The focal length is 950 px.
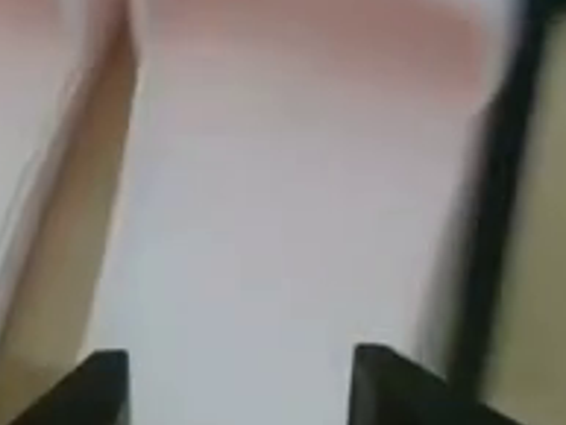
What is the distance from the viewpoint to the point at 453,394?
0.308 feet

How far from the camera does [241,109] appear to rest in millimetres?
243

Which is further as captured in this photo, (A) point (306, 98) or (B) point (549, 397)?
(B) point (549, 397)

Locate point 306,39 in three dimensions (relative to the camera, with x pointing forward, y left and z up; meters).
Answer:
(0.249, -0.005, 0.045)

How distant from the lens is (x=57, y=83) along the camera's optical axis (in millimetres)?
244

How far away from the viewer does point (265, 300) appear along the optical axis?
0.733ft

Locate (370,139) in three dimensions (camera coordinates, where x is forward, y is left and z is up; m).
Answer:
(0.242, -0.021, 0.018)

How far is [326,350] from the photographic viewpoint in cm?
22.0

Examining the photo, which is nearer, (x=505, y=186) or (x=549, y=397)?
(x=505, y=186)

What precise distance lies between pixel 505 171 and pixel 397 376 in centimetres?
15.8

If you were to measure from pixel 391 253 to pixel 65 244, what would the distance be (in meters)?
0.091

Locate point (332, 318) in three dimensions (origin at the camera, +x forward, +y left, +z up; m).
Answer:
(0.223, -0.011, -0.024)

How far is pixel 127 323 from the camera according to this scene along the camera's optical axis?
218mm

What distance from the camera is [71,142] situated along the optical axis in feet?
0.848

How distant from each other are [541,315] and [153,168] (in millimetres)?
222

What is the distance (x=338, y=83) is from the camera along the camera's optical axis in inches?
9.75

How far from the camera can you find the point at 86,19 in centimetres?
24.1

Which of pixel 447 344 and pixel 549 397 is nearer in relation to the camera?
pixel 447 344

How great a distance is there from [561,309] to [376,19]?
203 mm

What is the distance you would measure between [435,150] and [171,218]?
6.7cm
